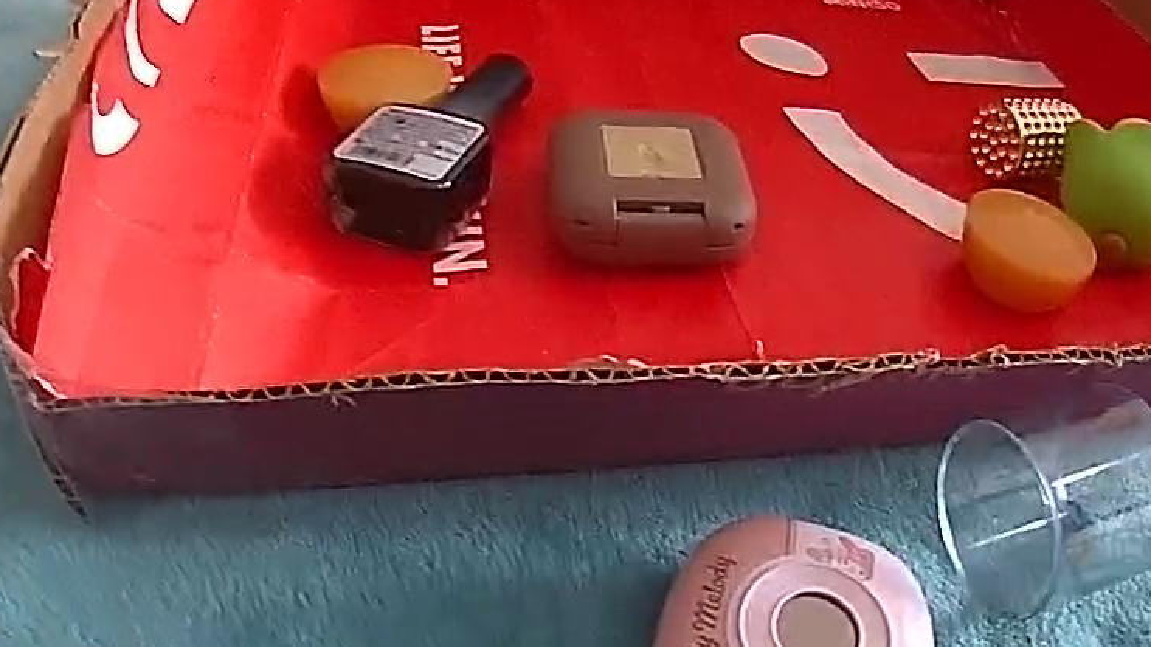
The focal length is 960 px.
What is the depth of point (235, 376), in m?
0.18
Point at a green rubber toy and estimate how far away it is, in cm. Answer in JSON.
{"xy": [1130, 193], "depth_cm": 23.0}
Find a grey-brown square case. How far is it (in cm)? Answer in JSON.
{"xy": [652, 188], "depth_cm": 21.6}
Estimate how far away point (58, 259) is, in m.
0.16
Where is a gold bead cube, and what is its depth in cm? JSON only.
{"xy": [1021, 141], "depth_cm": 25.5}
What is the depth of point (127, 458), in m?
0.16
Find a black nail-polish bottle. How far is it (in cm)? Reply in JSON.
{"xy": [419, 154], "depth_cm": 21.8}
